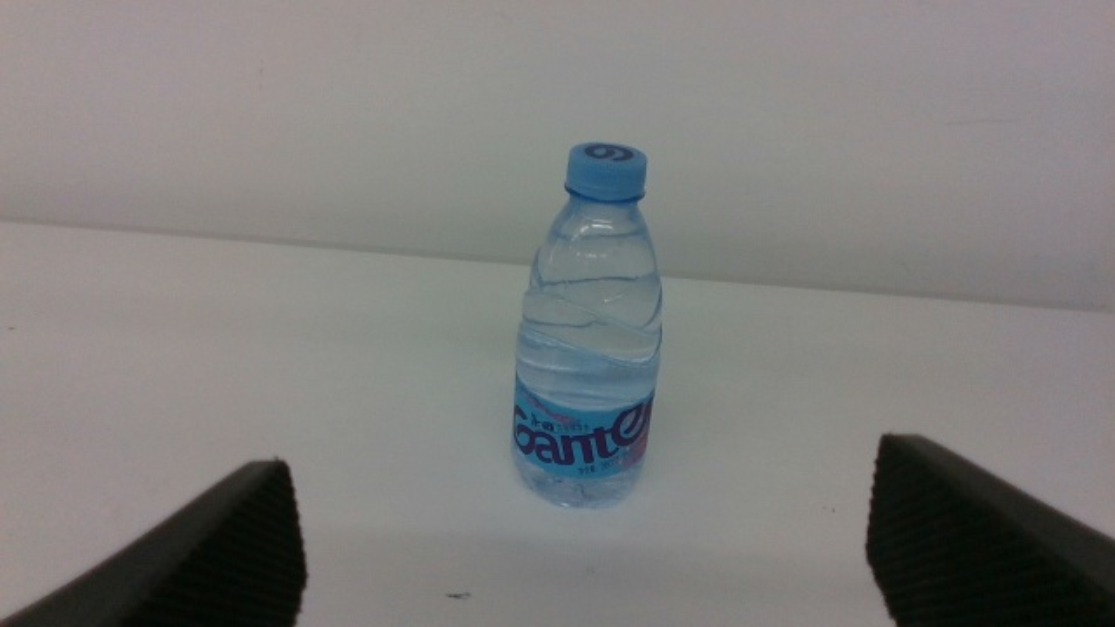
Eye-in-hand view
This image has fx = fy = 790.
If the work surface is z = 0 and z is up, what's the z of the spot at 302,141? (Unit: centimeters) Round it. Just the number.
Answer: 7
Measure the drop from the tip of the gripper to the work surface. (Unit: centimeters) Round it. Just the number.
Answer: 18
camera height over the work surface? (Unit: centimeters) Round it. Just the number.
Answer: 27
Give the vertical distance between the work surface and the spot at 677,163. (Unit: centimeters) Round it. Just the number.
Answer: 8
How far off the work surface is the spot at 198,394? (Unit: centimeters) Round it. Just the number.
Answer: 0
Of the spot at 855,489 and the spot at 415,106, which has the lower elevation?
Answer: spot at 855,489
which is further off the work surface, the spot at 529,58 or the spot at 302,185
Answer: spot at 529,58
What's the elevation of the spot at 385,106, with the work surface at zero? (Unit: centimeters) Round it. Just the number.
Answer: 10
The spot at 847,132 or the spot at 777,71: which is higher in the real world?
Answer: spot at 777,71
